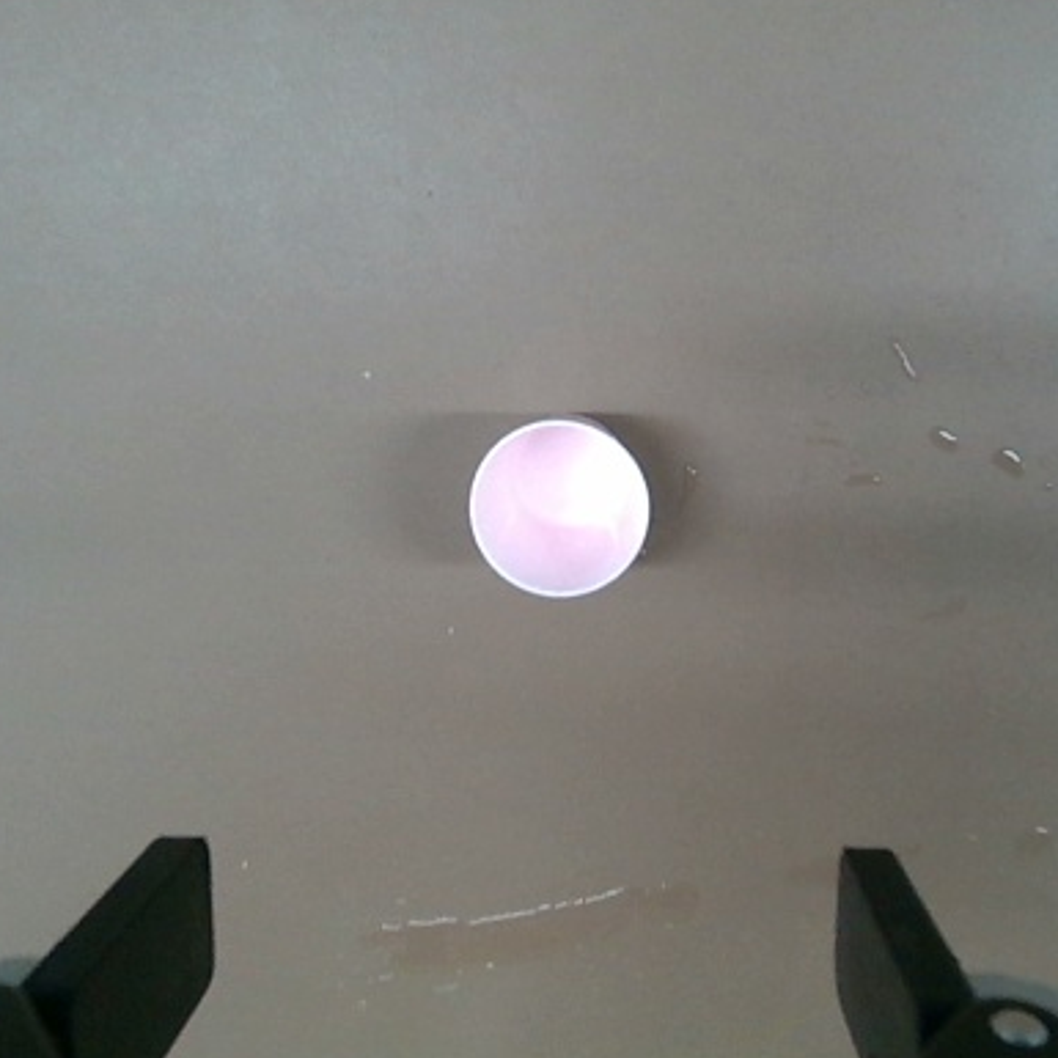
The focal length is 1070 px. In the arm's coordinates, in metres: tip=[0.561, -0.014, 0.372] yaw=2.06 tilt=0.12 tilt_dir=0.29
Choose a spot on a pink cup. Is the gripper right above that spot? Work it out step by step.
Pink cup: at (559, 493)
Spot straight below the gripper: (590, 479)
Gap right in the picture ≈ -0.015 m
Gap up in the picture ≈ -0.007 m
Picture right, in the arm's axes = (cos(yaw), sin(yaw)) = (cos(2.06), sin(2.06)) = (-0.470, 0.883)
Picture up, in the arm's axes = (-sin(yaw), cos(yaw)) = (-0.883, -0.470)
Move = gap right × picture right + gap up × picture up = -0.015 × (-0.470, 0.883) + (-0.007) × (-0.883, -0.470) = (0.013, -0.010) m
Goal = tip + move = (0.561, -0.014) + (0.013, -0.010) = (0.574, -0.024) m
Distance to move = √(0.013² + (-0.010)²) = 0.016 m
Lined up (within 0.02 m)? 0.016 < 0.02, so yes
